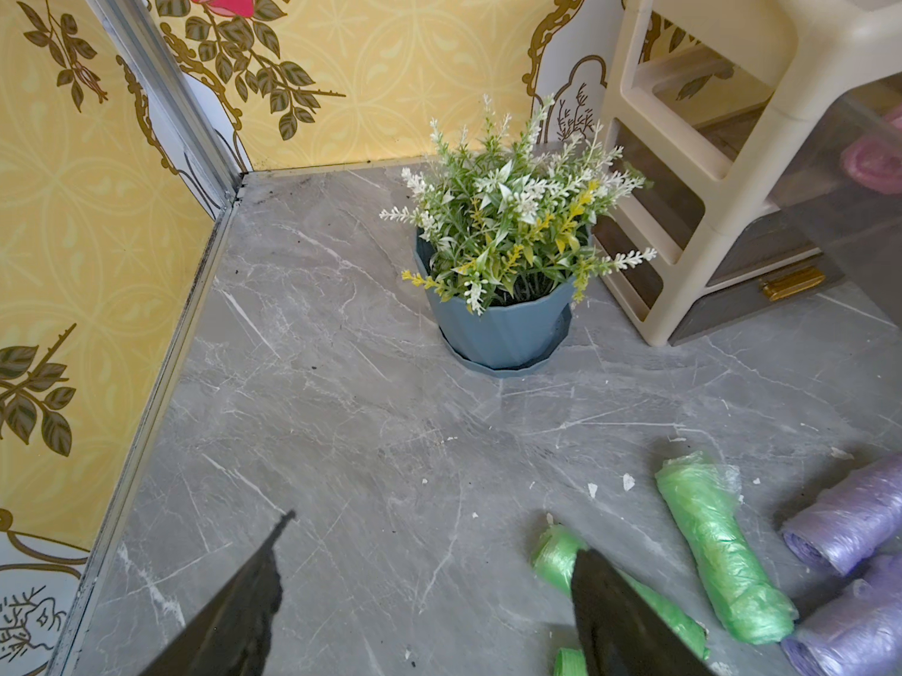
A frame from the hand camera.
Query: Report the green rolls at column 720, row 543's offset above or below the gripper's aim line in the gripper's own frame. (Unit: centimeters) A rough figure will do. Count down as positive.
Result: +15
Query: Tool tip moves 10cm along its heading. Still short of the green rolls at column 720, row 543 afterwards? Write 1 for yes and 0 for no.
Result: 1
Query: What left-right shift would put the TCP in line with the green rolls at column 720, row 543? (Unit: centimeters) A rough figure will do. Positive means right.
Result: +21
